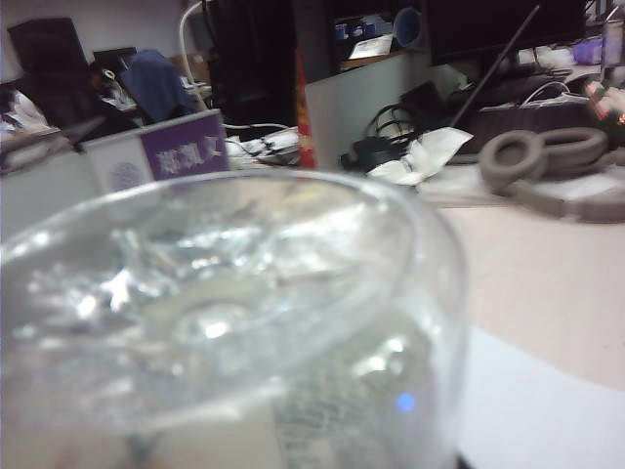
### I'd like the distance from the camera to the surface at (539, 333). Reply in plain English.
The camera is separated from the surface at (539, 333) by 32.6cm.

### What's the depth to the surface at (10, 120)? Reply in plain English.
Measured from the camera, the surface at (10, 120) is 341.3cm away.

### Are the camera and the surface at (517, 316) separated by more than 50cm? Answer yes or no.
No

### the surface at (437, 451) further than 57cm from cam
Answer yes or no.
No

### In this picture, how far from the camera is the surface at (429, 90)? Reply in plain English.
The scene depth at the surface at (429, 90) is 111.2cm.

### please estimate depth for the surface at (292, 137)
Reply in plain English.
Relative to the camera, the surface at (292, 137) sits at a depth of 101.5cm.

